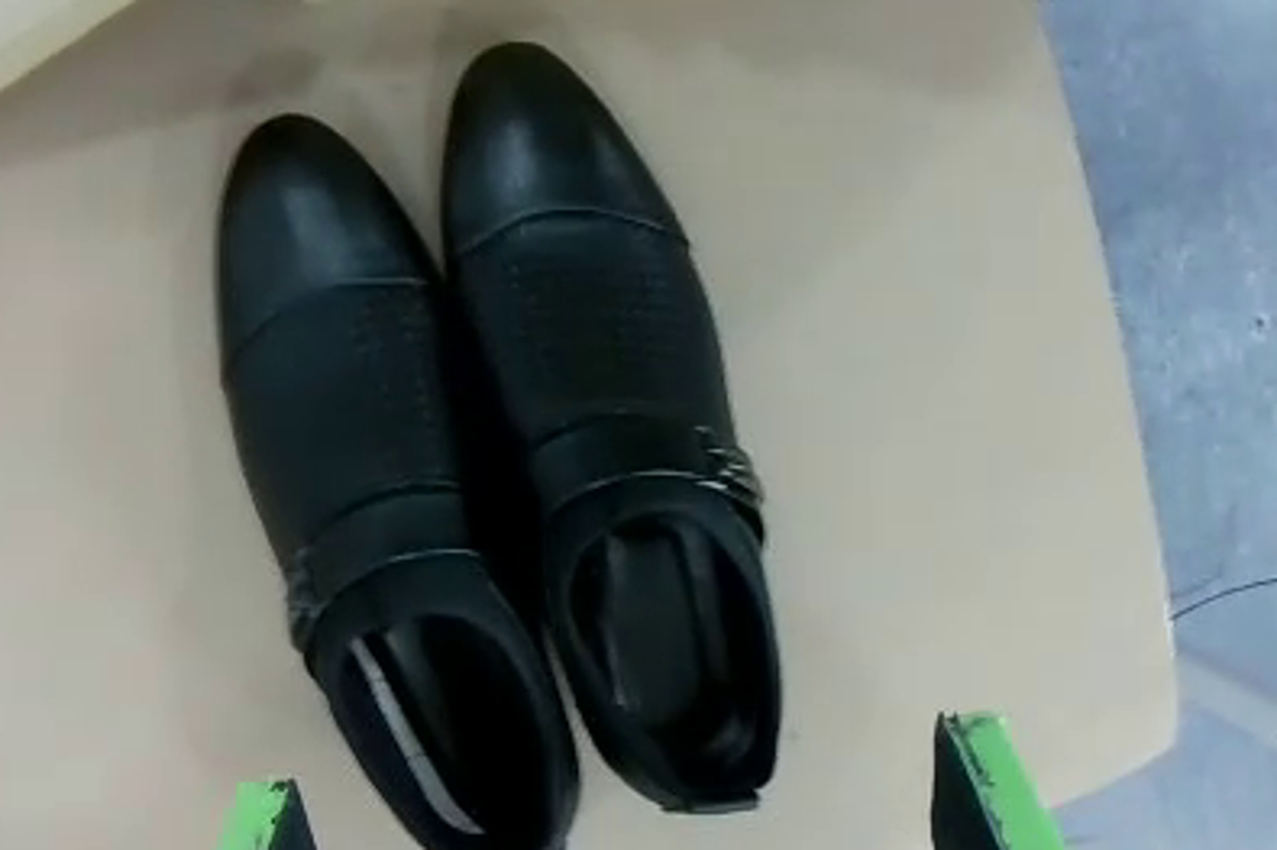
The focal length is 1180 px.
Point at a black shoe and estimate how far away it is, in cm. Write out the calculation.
Position in the image: (577, 286)
Opposite edges: (511, 47), (725, 806)
Size in pixels = sqrt((725 - 511)**2 + (806 - 47)**2) = 789 px
Real size ~ 26.4 cm
Distance from the camera = focal length * real size / size in pixels = 1180 * 26.4 / 789 = 39.5 cm
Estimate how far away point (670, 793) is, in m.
0.364
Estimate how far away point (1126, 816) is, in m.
1.366
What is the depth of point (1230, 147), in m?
1.263
